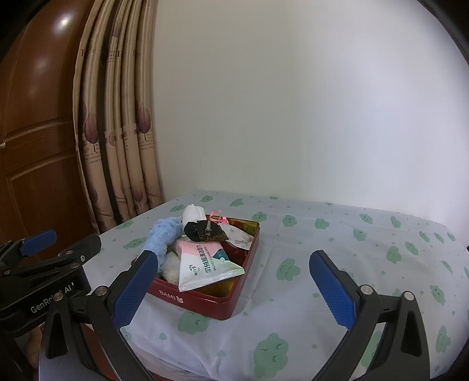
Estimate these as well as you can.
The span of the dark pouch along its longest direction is 7 cm.
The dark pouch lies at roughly 28 cm from the camera.
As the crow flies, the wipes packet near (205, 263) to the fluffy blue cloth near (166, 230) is 9 cm.
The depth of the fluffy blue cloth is 29 cm.
